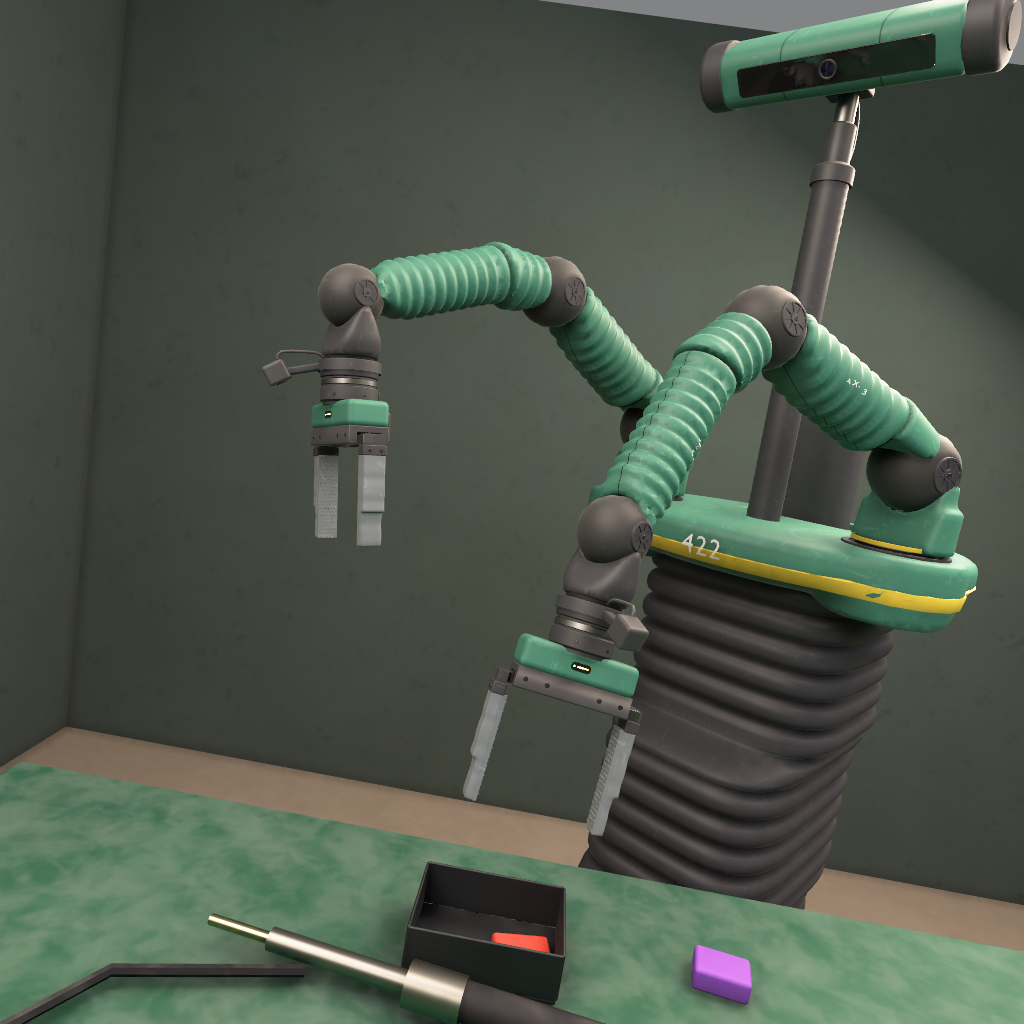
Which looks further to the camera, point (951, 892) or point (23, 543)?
point (951, 892)

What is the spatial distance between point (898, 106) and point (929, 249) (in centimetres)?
40.8

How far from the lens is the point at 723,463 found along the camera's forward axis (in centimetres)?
233.5

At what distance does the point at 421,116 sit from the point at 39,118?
101.5 cm

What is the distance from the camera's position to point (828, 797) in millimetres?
1198

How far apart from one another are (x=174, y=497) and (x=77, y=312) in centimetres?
61.6

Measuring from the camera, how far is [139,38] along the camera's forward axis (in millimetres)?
2299

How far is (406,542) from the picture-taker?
7.989ft

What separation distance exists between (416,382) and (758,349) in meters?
1.681

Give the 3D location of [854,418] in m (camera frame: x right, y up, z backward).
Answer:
(0.400, 0.109, -0.898)

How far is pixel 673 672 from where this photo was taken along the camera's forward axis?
116.8 centimetres

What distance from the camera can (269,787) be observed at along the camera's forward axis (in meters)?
2.422

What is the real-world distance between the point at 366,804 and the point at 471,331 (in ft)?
4.948

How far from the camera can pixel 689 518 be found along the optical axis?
106.2 cm

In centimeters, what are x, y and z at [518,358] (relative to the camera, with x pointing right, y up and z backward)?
(2.0, 46.7, -233.8)

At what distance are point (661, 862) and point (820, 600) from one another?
0.438 meters

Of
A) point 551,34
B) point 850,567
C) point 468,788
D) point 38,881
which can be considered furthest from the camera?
point 551,34

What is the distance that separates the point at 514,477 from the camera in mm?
2385

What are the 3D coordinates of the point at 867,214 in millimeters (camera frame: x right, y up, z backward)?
(1026, 859, -2217)

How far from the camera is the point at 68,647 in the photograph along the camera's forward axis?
2.536m

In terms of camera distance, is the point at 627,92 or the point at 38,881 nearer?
the point at 38,881

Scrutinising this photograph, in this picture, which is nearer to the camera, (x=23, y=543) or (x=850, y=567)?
(x=850, y=567)

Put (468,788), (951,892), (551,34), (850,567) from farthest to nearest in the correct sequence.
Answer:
1. (951,892)
2. (551,34)
3. (850,567)
4. (468,788)
